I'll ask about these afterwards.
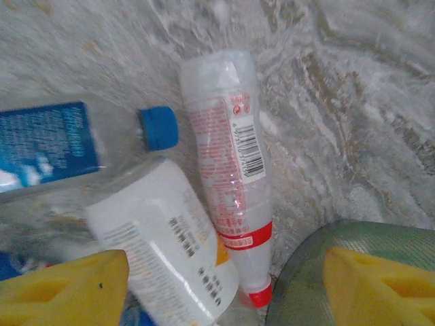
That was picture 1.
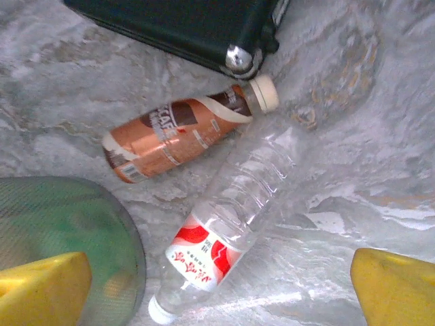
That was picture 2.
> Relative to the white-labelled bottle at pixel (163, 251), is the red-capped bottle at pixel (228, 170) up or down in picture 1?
Up
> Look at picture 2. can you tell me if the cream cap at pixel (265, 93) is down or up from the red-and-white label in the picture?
Up
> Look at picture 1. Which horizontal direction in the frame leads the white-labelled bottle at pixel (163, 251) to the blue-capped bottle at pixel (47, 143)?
Left
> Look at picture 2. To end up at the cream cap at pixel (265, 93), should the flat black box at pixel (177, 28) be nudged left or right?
Right
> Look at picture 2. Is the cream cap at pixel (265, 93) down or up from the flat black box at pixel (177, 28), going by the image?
Down
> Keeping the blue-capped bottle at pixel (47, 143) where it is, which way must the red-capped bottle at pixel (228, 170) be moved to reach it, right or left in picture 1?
Left
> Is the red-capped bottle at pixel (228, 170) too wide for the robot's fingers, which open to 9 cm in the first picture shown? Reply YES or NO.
NO
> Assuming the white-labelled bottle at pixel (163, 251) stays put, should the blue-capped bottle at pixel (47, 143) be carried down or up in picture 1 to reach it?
Down
